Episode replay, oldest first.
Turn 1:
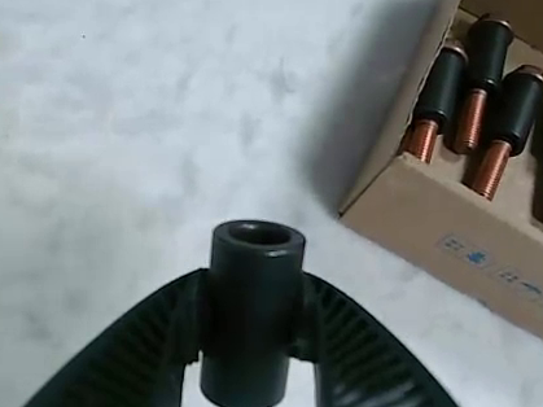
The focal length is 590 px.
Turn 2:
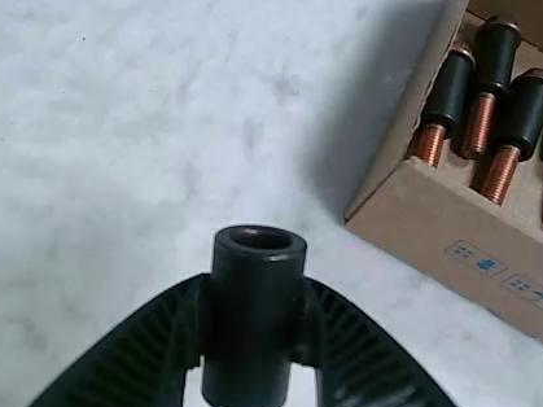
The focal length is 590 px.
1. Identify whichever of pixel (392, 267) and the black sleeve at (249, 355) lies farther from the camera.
pixel (392, 267)
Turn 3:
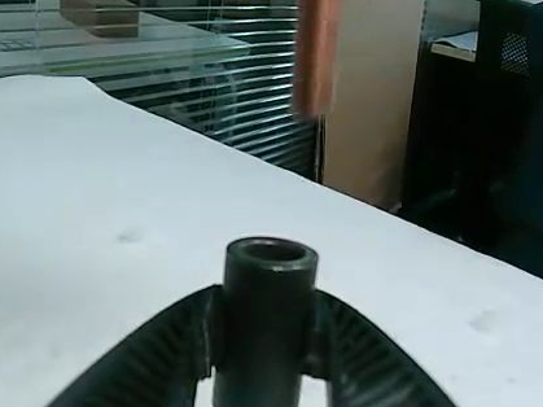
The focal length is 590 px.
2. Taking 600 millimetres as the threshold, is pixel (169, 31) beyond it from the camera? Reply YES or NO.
YES
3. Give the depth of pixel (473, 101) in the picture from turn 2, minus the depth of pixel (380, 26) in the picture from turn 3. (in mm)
-854 millimetres
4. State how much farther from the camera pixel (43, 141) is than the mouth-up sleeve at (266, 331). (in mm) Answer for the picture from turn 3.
406 millimetres
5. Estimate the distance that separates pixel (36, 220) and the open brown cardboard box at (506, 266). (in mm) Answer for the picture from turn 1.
163 millimetres
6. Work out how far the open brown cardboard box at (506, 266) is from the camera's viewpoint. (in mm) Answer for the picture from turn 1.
198 millimetres
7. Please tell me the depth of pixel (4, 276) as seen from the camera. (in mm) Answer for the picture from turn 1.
199 millimetres
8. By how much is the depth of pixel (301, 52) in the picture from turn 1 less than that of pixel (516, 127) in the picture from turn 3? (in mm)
223 millimetres
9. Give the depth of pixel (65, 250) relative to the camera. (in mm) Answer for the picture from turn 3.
385 millimetres
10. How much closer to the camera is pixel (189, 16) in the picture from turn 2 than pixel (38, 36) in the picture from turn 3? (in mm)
423 millimetres
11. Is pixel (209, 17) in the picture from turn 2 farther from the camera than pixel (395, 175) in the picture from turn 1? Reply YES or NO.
YES
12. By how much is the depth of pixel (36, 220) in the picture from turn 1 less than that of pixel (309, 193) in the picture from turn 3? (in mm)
287 millimetres
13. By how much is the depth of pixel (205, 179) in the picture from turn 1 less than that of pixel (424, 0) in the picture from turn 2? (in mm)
62 millimetres
